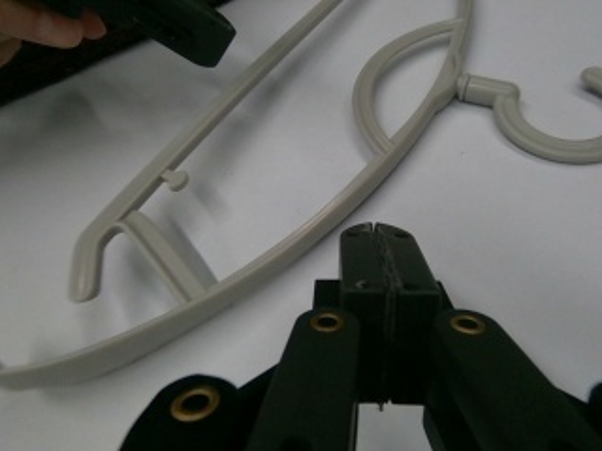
Work out how far the surface at x=247, y=109 is from the camera's viewpoint. (in cm)

23.4

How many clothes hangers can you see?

One

The open round hook at x=576, y=151 or the surface at x=360, y=273: which one is nearer the camera?

surface at x=360, y=273

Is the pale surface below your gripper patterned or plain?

Plain, no pattern

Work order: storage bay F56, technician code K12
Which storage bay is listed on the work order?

The storage bay listed is F56.

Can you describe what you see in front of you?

A light grey plastic clothes hanger is lying on a plain whitish surface, with its hook towards the right. My black gripper, with brass-coloured rings at its joints, reaches in from the bottom. Some fingertips and a black object are visible at the top left.

